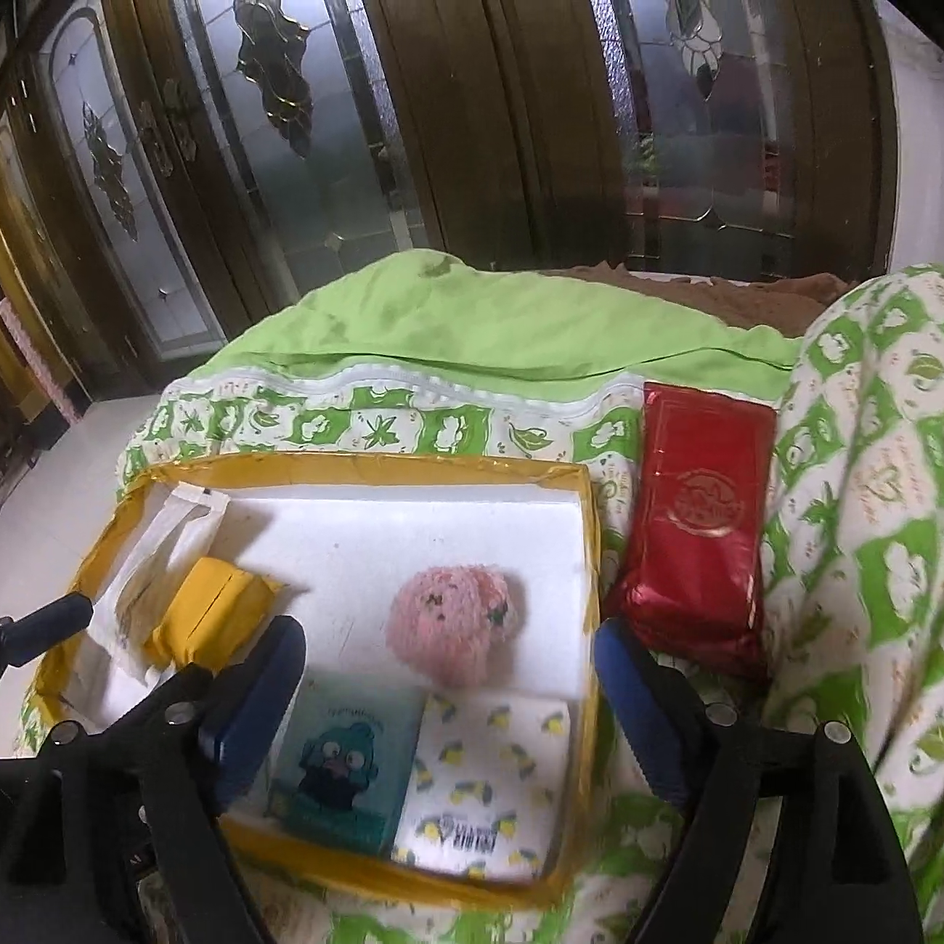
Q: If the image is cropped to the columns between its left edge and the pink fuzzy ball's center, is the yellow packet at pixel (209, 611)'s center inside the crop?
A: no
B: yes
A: B
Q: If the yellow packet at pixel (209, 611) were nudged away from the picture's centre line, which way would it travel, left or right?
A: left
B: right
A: A
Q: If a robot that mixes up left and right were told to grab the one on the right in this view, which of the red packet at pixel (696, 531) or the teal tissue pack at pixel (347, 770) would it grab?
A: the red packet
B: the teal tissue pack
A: B
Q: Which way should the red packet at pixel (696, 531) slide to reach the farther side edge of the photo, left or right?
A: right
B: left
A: B
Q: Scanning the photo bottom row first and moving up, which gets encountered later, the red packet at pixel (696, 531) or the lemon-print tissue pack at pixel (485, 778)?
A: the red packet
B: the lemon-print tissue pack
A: A
